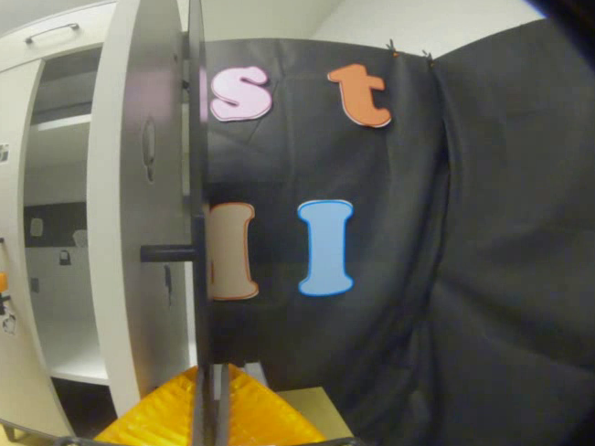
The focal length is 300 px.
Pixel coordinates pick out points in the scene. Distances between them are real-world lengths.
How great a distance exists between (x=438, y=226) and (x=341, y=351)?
0.55 metres

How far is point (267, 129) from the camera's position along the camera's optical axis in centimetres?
81.4

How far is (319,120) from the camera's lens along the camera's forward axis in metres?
0.84

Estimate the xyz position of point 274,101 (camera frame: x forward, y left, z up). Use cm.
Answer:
(82.6, 4.7, 41.7)

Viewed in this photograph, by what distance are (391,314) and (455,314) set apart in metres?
0.22

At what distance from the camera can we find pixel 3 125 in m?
0.25

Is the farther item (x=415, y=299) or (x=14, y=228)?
(x=415, y=299)

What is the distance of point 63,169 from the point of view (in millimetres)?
520

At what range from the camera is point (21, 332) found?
25.7 centimetres

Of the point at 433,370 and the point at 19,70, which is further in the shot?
the point at 433,370

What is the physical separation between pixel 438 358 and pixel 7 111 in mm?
1311

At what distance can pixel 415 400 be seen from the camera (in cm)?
85.9

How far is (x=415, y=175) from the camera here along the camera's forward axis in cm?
87.7

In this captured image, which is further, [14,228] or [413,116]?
[413,116]

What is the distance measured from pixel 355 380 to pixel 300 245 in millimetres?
558

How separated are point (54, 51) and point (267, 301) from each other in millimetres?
835

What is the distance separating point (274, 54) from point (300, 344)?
3.440 feet

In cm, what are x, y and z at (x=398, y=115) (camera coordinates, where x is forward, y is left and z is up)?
(89.7, -36.0, 40.5)

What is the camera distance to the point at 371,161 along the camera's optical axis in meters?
0.86

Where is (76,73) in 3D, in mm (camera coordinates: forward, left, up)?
(374, 386, 349)

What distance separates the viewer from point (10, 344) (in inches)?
9.74
